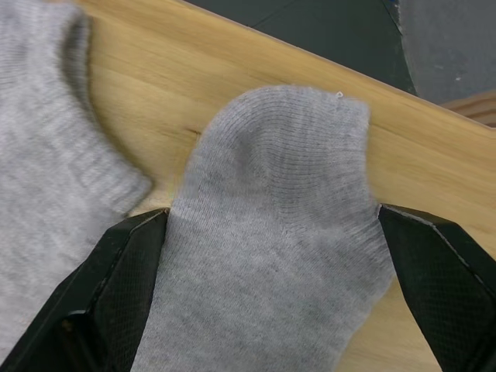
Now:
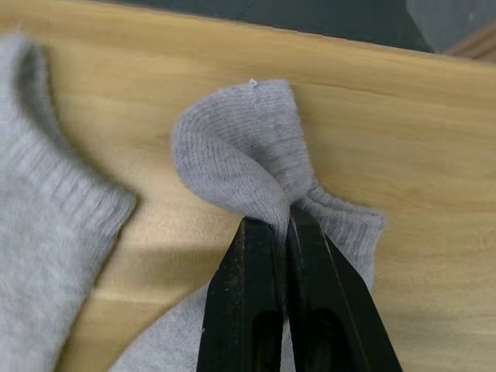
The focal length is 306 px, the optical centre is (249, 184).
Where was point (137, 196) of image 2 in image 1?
[152, 181]
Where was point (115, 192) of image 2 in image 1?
[135, 173]
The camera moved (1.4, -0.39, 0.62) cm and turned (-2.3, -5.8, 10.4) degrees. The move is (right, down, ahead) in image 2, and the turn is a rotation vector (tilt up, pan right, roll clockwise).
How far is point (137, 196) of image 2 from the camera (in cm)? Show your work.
Same point in image 1: (152, 181)
Lens distortion: small
Without the rotation = (152, 181) rotated by (2.3, 5.8, -10.4) degrees = (185, 183)
Disparity in x = 185 - 137 = 48 px
Pixels from centre = 185 - 249 = -64 px
Depth = (focal length × move right - pixels from centre × move ahead) / disparity = (306 × 1.4 - (-64) × 0.62) / 48 = (428.4 - (-39.68)) / 48 = 468.08 / 48 = 9.8 cm
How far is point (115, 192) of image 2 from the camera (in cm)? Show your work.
Same point in image 1: (135, 173)
Lens distortion: small
Without the rotation = (135, 173) rotated by (2.3, 5.8, -10.4) degrees = (168, 179)
Disparity in x = 168 - 115 = 53 px
Pixels from centre = 168 - 249 = -81 px
Depth = (focal length × move right - pixels from centre × move ahead) / disparity = (306 × 1.4 - (-81) × 0.62) / 53 = (428.4 - (-50.22)) / 53 = 478.62 / 53 = 9.0 cm
